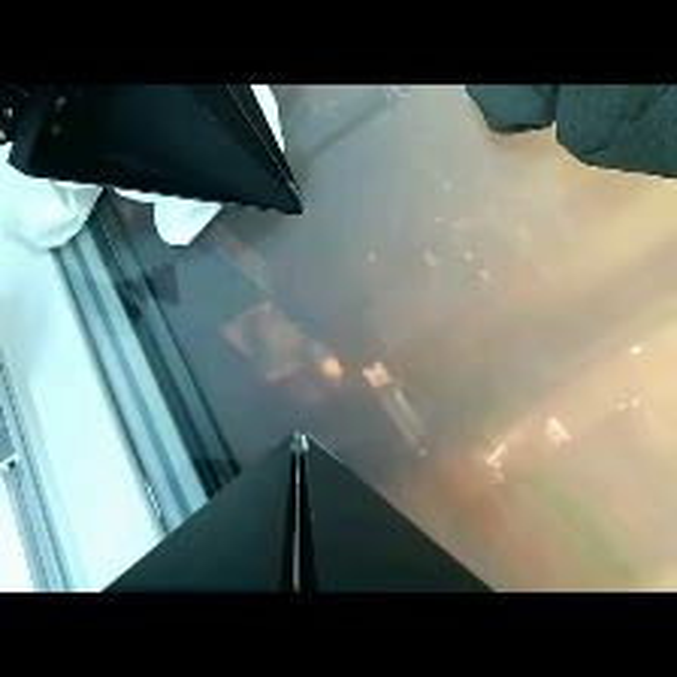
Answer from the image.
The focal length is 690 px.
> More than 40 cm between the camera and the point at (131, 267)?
yes
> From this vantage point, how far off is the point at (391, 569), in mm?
approximately 122 mm
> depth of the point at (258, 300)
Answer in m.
approximately 0.554 m
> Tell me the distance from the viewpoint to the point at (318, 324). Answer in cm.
approximately 51.8 cm
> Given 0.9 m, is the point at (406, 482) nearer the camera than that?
yes
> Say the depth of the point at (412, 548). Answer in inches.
approximately 4.9 in
